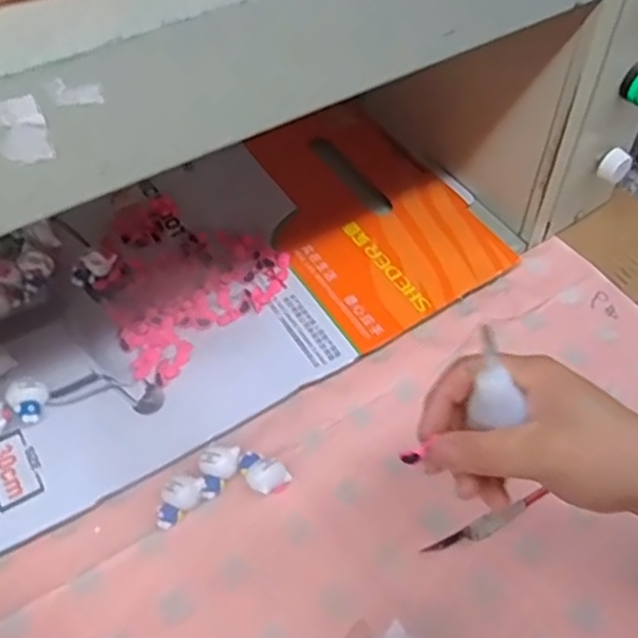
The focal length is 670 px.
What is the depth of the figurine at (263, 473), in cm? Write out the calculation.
Opposite edges: (241, 473), (290, 473)
True size ~ 3.2 cm
Size in the image = 290 - 241 = 49 px
Distance from the camera = focal length * true size / size in the image = 670 * 3.2 / 49 = 43.8 cm
